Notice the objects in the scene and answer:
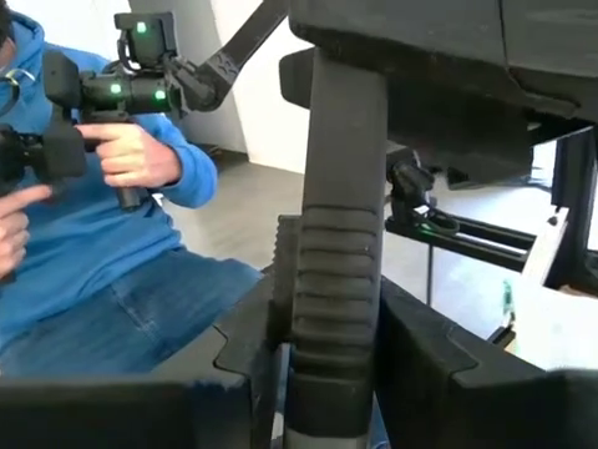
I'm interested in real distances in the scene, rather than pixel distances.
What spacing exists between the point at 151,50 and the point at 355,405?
18.15 inches

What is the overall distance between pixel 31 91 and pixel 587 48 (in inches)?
24.80

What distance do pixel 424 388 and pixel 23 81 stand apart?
0.64m

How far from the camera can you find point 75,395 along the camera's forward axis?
0.114ft

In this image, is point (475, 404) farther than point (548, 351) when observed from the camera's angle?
No

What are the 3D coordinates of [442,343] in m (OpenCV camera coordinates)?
(0.024, 0.020, 0.069)

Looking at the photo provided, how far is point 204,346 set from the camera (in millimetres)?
67

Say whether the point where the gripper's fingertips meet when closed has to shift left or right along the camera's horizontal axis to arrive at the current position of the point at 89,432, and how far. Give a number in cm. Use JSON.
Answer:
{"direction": "left", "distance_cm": 2.7}

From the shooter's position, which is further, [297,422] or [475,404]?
[297,422]

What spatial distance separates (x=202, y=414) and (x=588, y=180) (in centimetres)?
51.8

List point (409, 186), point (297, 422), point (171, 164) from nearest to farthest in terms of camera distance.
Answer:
point (297, 422) → point (171, 164) → point (409, 186)

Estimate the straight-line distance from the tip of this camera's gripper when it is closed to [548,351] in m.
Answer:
0.34

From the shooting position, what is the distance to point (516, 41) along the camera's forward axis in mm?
74

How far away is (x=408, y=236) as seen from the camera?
0.69 m

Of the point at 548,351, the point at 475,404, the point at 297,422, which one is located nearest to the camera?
the point at 475,404

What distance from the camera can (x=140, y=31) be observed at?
0.43m

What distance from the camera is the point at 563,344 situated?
36.2cm

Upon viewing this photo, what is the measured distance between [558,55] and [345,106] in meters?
0.04

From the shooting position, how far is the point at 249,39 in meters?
0.47

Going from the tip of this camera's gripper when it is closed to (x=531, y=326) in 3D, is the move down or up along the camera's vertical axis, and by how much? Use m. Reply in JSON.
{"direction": "down", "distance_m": 0.076}

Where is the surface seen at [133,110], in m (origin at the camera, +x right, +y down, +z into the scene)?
(-0.189, -0.130, 0.456)

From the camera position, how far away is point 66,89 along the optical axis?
41.1 cm

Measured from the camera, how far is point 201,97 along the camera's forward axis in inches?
18.52

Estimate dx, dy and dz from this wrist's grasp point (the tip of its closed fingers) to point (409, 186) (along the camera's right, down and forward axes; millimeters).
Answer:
(174, -82, 564)

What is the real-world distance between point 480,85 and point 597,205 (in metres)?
0.48

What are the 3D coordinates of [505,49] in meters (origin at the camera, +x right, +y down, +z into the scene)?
(0.037, -0.032, 0.074)
